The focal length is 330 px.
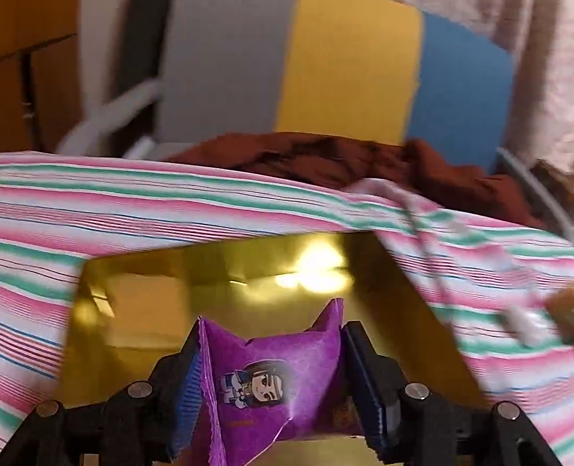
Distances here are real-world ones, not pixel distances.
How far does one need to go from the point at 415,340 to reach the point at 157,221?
297 millimetres

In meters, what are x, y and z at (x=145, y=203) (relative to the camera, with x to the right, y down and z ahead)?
(-0.175, -0.038, 0.377)

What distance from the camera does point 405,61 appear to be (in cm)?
80.3

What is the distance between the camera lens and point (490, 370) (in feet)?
0.831

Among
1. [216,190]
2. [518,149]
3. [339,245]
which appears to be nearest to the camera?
[339,245]

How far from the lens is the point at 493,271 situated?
379mm

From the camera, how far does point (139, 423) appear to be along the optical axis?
63mm

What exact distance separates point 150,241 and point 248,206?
0.128 m

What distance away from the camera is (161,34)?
0.837 meters

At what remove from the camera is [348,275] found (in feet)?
1.069

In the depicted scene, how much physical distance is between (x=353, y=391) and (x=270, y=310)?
7.60 inches

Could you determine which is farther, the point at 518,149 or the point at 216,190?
the point at 518,149

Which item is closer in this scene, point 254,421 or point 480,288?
point 254,421

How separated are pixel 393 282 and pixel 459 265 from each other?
0.500 ft

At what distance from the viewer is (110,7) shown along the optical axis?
898 millimetres

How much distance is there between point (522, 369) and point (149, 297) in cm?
37.5

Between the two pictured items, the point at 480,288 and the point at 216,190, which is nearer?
the point at 480,288

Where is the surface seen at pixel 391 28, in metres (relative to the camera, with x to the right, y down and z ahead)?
(0.306, -0.591, 0.769)

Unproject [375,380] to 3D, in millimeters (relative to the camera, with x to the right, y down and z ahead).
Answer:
(25, 40, 80)

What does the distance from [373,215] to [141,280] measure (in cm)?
30.2

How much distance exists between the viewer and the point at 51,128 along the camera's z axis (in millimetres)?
947

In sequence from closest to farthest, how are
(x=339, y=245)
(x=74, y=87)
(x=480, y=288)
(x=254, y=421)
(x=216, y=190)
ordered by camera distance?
1. (x=254, y=421)
2. (x=339, y=245)
3. (x=480, y=288)
4. (x=216, y=190)
5. (x=74, y=87)

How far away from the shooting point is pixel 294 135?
65.2 cm
